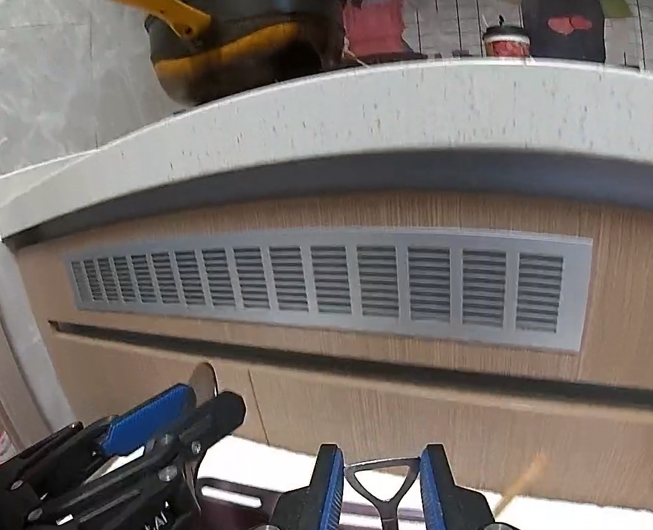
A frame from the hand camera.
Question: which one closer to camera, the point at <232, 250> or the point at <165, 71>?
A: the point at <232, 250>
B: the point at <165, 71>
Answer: A

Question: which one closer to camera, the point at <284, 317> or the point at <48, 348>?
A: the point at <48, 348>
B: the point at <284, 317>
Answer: B

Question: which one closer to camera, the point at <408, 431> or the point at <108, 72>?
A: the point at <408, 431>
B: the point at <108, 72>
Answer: A

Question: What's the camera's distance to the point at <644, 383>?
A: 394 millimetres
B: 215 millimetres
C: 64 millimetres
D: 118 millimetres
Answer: B

